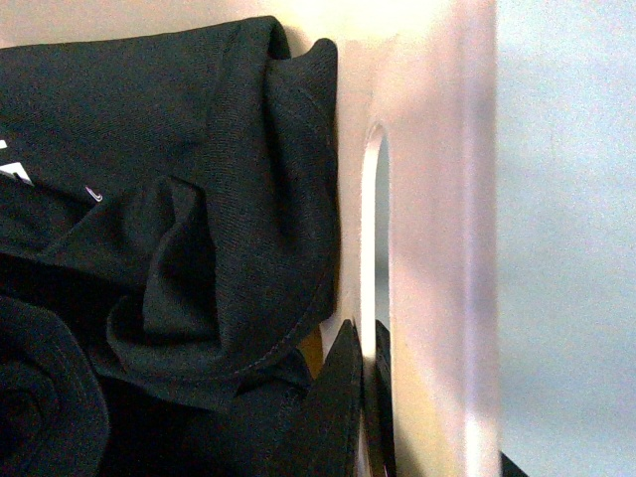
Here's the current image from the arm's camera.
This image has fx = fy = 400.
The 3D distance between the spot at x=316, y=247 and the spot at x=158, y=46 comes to 103 millimetres.
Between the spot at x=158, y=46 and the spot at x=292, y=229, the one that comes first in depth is the spot at x=292, y=229.
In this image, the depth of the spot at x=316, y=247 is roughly 108 millimetres.
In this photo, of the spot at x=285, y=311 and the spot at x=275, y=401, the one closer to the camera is the spot at x=285, y=311.
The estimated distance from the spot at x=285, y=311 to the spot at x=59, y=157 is 155 millimetres.
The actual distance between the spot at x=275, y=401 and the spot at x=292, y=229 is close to 107 millimetres.
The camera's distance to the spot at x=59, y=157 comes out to 189 millimetres.
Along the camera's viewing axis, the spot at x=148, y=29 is 166 millimetres out.
